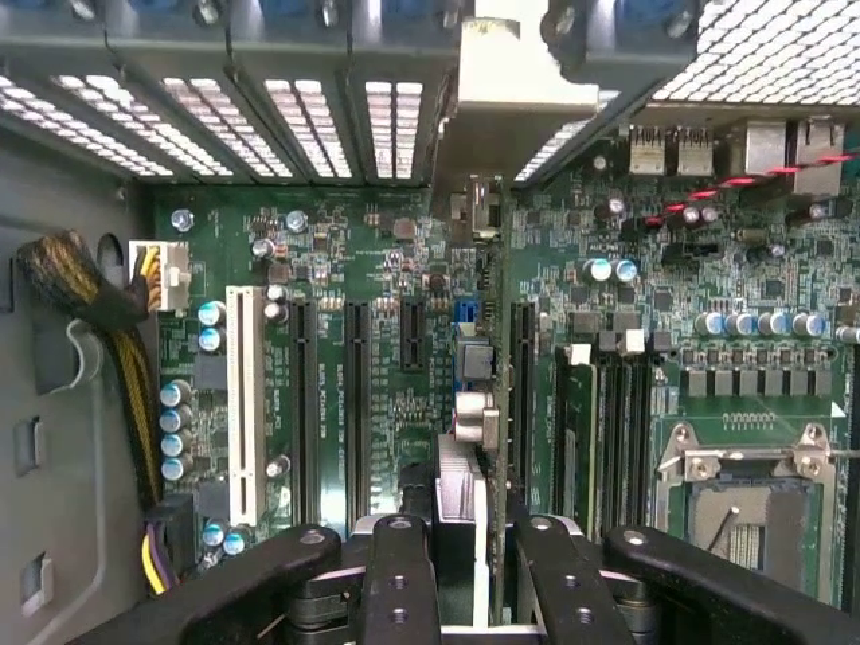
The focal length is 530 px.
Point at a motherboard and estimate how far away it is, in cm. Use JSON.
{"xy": [679, 348], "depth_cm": 20.9}
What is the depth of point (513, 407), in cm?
20.3
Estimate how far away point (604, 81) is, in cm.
10.3
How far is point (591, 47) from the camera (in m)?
0.09
